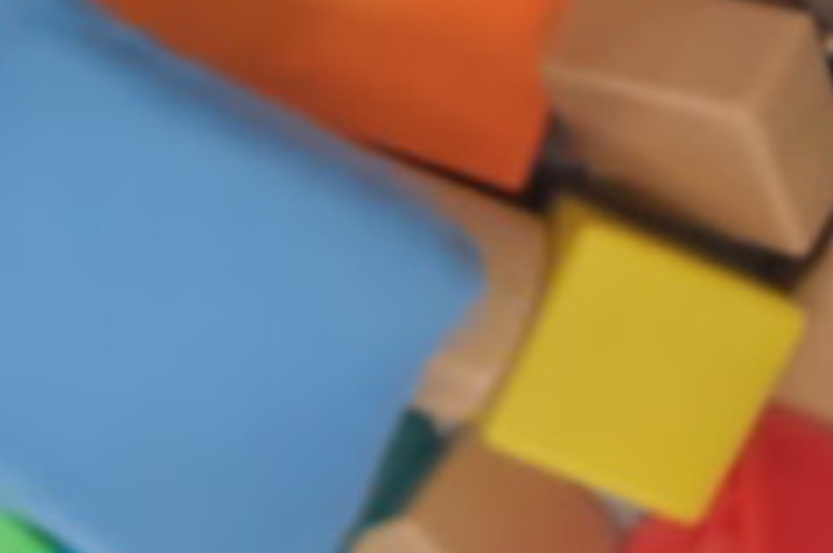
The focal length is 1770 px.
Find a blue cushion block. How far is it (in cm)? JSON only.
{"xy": [162, 320], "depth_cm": 26.8}
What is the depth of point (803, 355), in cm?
34.5
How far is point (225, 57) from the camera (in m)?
0.32
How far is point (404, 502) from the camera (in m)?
0.35
